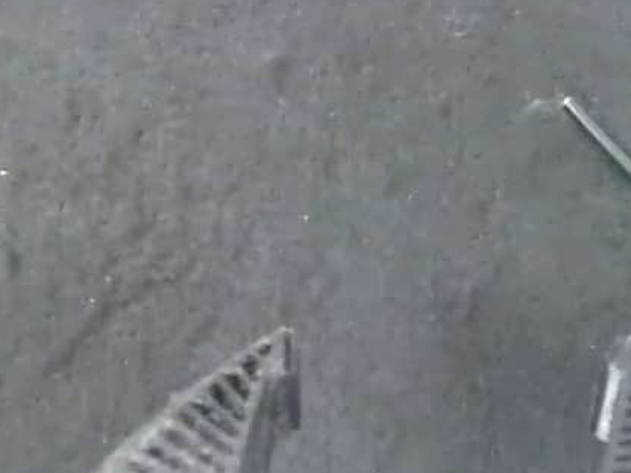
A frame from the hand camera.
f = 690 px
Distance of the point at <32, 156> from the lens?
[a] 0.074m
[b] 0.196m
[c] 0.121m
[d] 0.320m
b
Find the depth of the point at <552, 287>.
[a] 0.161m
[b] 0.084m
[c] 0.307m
a
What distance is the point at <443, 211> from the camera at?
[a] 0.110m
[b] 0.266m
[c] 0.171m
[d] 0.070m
c
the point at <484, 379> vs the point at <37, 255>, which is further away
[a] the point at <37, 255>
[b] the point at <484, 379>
a
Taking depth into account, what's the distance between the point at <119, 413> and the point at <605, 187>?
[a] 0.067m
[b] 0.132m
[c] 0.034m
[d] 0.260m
b
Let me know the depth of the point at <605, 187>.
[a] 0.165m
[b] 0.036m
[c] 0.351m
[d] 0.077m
a
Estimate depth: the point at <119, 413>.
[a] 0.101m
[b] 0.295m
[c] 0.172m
c
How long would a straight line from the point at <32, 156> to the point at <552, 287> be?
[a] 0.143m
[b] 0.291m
a
